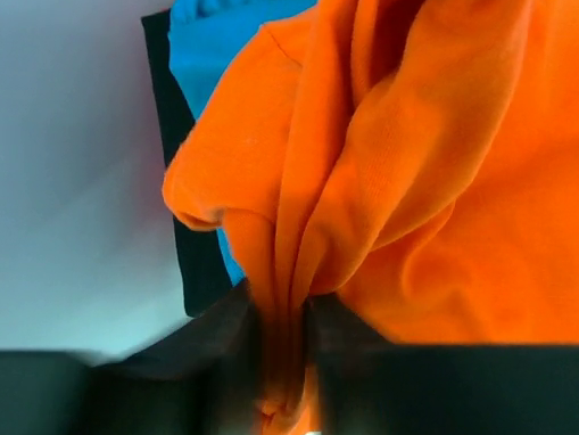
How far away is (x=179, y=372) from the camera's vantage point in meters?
0.062

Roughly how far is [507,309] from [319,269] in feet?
0.243

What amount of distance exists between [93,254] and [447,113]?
23.0 cm

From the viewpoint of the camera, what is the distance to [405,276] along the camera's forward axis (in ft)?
0.443

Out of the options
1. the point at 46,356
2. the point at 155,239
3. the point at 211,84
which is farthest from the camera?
the point at 155,239

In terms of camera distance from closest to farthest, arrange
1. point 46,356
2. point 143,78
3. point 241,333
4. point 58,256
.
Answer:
point 46,356, point 241,333, point 58,256, point 143,78

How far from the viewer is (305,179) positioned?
0.116 m

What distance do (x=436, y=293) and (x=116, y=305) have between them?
0.748 feet

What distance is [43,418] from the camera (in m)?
0.031

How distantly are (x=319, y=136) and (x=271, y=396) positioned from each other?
74 millimetres

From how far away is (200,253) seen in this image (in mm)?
277

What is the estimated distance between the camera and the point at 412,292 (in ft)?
0.452

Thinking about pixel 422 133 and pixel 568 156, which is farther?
pixel 568 156

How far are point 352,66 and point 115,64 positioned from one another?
0.192 metres

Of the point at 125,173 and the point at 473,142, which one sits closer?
the point at 473,142

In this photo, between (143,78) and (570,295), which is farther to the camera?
(143,78)

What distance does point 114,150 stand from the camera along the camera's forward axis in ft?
0.893

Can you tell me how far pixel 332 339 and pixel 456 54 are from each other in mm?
71

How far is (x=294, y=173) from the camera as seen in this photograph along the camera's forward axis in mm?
116

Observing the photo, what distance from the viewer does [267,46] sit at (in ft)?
0.439

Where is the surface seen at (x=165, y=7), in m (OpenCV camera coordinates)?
(-0.080, -0.135, 0.289)

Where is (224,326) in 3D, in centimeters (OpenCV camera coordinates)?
(-1.3, 2.2, 9.2)

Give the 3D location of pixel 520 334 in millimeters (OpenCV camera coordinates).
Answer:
(79, 40, 147)
